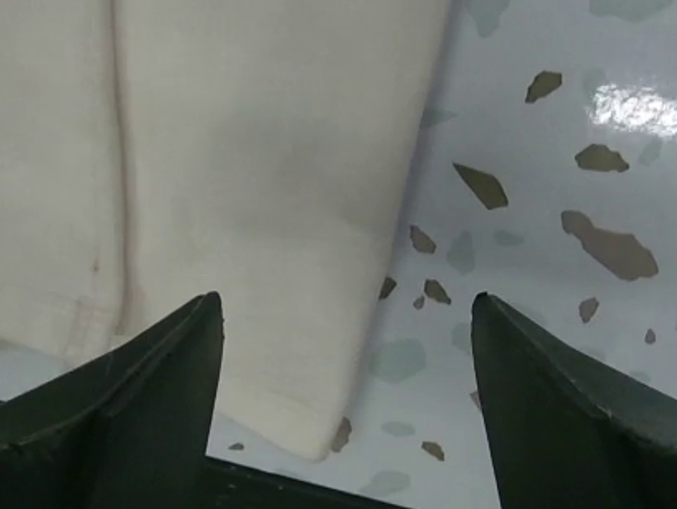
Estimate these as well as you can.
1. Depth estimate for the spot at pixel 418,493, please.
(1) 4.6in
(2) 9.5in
(2) 9.5in
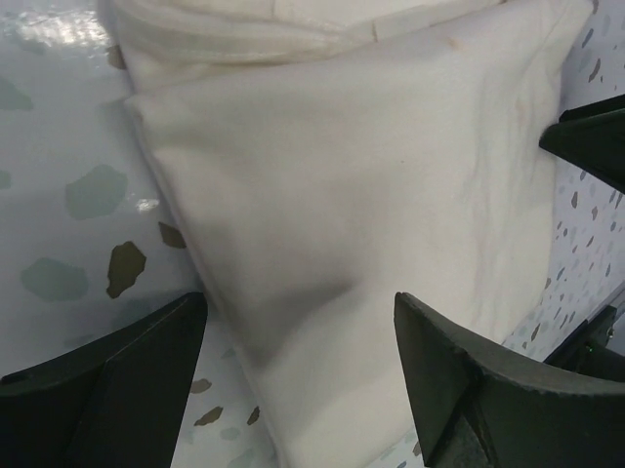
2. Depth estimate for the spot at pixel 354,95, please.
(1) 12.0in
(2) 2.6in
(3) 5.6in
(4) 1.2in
(3) 5.6in
